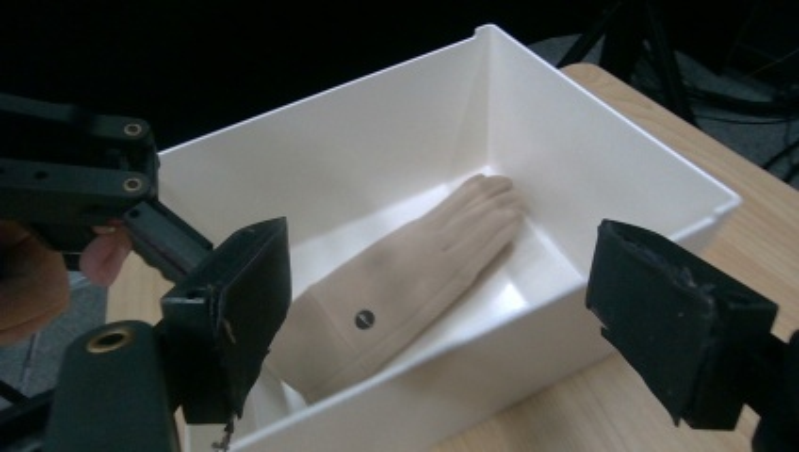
physical length of the beige glove (centimetres) = 23
more distant of the beige glove / the white bin = beige glove
width of the beige glove in scene (centimetres) = 8
the beige glove at column 415, row 270 / the white bin at column 602, row 161 distance (centimetres) = 15
